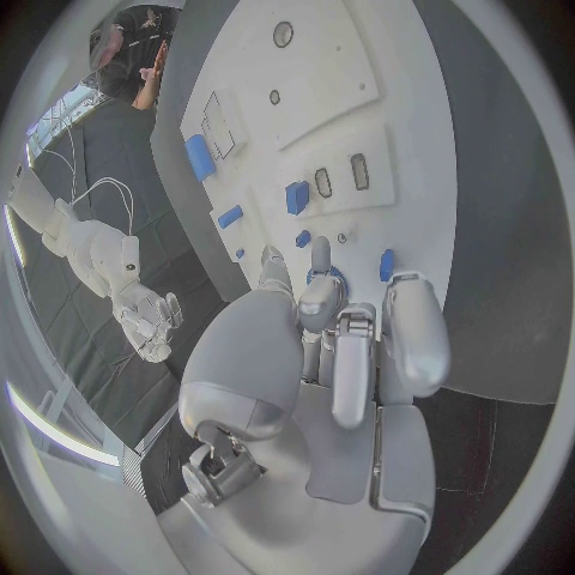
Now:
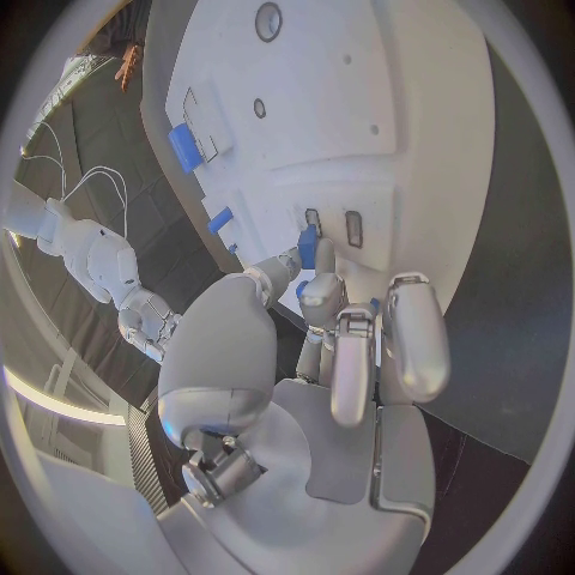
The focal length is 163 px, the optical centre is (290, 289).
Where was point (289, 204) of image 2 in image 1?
[299, 175]
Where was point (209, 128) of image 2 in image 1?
[227, 125]
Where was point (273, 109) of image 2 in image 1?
[286, 94]
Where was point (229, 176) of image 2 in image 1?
[241, 174]
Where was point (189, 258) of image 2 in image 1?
[192, 295]
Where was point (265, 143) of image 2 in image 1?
[278, 125]
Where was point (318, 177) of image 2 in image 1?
[324, 140]
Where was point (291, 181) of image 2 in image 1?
[301, 152]
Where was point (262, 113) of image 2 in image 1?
[277, 100]
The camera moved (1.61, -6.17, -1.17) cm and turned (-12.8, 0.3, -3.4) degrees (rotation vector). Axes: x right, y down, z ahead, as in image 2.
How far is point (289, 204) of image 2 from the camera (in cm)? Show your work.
Match in image 1: (299, 175)
Lens distortion: too large to triangulate
Estimated depth ~ 13.8 cm
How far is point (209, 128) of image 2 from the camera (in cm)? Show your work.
Match in image 1: (227, 125)
Lens distortion: too large to triangulate
Estimated depth ~ 12.1 cm
